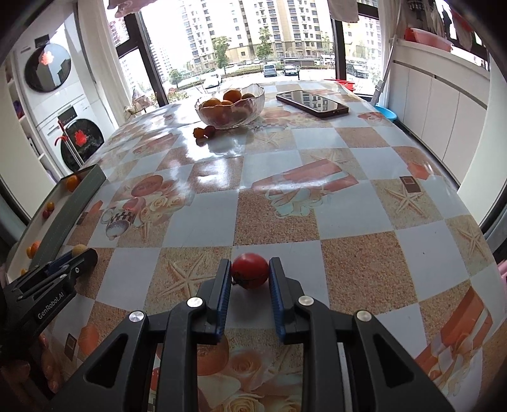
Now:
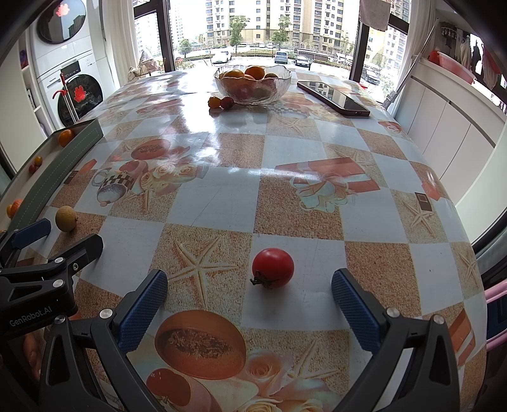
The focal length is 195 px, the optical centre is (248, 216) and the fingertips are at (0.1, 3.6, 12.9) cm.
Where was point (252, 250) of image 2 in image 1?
[232, 260]
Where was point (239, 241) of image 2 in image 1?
[220, 255]
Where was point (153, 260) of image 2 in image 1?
[152, 279]
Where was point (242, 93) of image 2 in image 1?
[221, 119]
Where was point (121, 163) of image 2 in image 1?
[123, 201]
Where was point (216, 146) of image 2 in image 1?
[201, 174]
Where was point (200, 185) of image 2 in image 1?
[188, 211]
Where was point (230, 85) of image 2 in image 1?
[209, 114]
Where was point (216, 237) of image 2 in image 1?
[202, 254]
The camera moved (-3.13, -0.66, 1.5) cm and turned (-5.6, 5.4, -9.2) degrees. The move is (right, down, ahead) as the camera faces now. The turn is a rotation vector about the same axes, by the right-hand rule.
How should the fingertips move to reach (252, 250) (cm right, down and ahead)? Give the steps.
Same point in image 1: (232, 260)
Lens distortion: small
Corrected for the turn = (232, 260) rotated by (5.6, -5.4, 9.2) degrees = (208, 236)
Parallax in x = 208 − 252 = -44 px
Pixels from centre = 208 − 248 = -40 px
Depth = (focal length × move right − pixels from centre × move ahead) / parallax = (195 × (-3.13) − (-40) × 1.5) / (-44) = (-610.35 − (-60)) / (-44) = -550.35 / (-44) = 12.5 cm
Right of the camera = (x − centre x) × depth / focal length = (252 − 248) × 12.5 / 195 = 0.3 cm
Down from the camera = (y − centre y) × depth / focal length = (250 − 216) × 12.5 / 195 = 2.2 cm
Offset = (right, down, depth) − fingertips = (0.3, 2.2, 12.5) − (0.1, 3.6, 12.9) = (0.2, -1.4, -0.4) cm
Between the fingers? maybe
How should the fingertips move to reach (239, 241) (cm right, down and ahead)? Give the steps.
Same point in image 1: (220, 255)
Lens distortion: small
Corrected for the turn = (220, 255) rotated by (5.6, -5.4, 9.2) degrees = (197, 230)
Parallax in x = 197 − 239 = -42 px
Pixels from centre = 197 − 248 = -51 px
Depth = (focal length × move right − pixels from centre × move ahead) / parallax = (195 × (-3.13) − (-51) × 1.5) / (-42) = (-610.35 − (-76.5)) / (-42) = -533.85 / (-42) = 12.7 cm
Right of the camera = (x − centre x) × depth / focal length = (239 − 248) × 12.7 / 195 = -0.6 cm
Down from the camera = (y − centre y) × depth / focal length = (241 − 216) × 12.7 / 195 = 1.6 cm
Offset = (right, down, depth) − fingertips = (-0.6, 1.6, 12.7) − (0.1, 3.6, 12.9) = (-0.7, -2.0, -0.2) cm
Between the fingers? no
